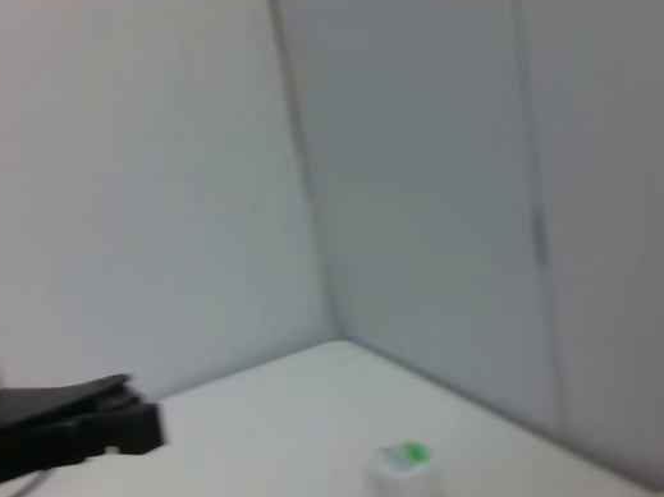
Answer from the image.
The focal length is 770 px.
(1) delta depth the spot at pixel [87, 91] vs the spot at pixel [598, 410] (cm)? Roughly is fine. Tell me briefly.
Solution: About 18 centimeters.
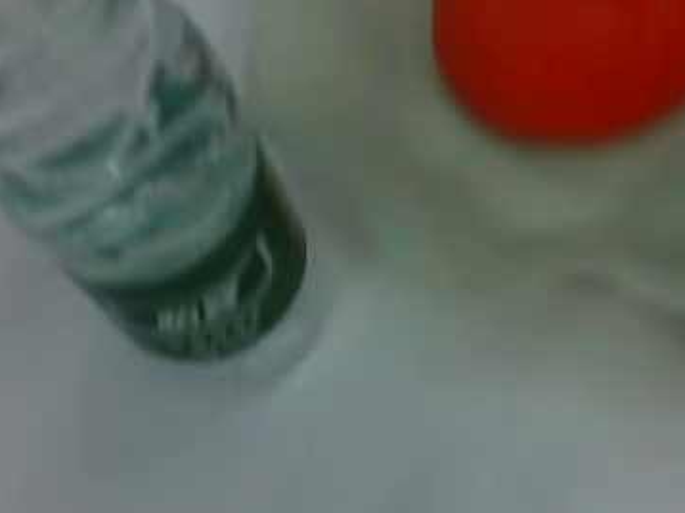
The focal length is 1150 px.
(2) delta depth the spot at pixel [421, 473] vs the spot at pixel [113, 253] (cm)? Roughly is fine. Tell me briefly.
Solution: About 6 centimeters.
